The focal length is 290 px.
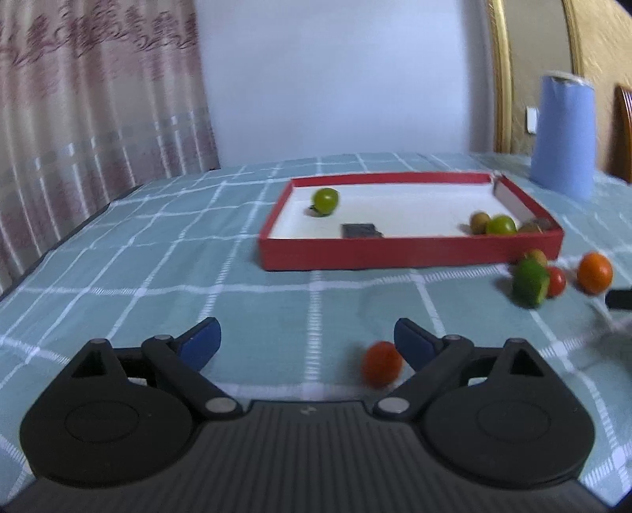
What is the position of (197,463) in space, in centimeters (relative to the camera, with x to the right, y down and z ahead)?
(-2.0, 4.0, 4.1)

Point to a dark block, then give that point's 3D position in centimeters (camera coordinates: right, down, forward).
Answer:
(362,230), at (4.6, -1.7, 25.1)

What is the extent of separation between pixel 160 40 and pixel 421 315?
132.7 cm

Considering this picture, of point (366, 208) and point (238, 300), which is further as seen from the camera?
point (366, 208)

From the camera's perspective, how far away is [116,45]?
0.645 metres

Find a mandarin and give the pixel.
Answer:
[595,272]

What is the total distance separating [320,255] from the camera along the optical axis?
0.253 metres

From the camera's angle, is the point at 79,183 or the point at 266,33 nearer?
the point at 79,183

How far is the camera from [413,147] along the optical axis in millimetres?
1042

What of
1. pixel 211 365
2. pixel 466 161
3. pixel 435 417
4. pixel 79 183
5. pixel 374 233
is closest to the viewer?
pixel 435 417

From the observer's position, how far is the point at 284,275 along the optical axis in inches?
10.34

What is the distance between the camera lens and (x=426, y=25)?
0.779 meters

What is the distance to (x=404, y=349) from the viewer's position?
4.78 inches

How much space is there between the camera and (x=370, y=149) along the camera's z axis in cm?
109.5

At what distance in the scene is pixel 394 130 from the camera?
102.9cm

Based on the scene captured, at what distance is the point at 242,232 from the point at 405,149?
0.918 metres

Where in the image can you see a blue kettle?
(563, 134)

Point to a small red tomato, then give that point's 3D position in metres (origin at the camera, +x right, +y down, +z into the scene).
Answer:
[381, 363], at (0.040, 0.062, 0.148)

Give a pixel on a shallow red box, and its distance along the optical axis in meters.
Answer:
[411, 249], 0.239 meters

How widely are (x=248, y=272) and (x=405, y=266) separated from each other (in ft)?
0.470

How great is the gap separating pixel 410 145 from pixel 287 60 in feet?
1.949

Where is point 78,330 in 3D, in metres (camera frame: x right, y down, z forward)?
(-0.216, 0.076, 0.207)
